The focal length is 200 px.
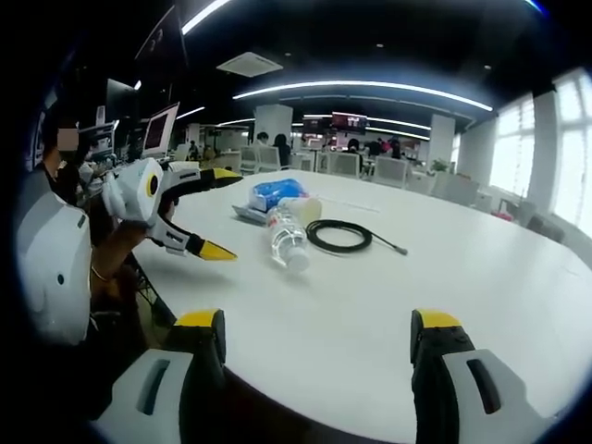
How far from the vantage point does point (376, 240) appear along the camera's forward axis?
0.406 metres

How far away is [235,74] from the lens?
3380mm

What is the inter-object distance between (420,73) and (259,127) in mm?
4391

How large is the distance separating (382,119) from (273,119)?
10.536 feet

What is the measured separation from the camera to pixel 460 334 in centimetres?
6.2

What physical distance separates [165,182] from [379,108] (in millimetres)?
6134

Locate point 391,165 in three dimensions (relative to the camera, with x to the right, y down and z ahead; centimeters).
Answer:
(110.6, -83.6, 247.4)

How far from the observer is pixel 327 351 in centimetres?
16.4

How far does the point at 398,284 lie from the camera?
0.889 feet

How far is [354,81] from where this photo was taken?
3466mm

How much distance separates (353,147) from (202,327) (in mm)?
3155

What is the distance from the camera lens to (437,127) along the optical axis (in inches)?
176.33

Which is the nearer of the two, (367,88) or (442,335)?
(442,335)

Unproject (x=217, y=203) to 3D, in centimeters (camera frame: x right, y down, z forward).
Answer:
(-29.4, -6.9, 55.8)

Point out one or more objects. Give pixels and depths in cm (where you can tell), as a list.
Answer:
- clear water bottle (287, 239)
- coiled black cable (339, 236)
- white cup (303, 209): 40.3 cm
- white table (388, 305): 22.7 cm
- blue packet (276, 194): 47.2 cm

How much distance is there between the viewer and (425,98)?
373.0 centimetres

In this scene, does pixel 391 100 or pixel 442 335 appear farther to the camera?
pixel 391 100

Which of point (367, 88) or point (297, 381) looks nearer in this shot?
point (297, 381)
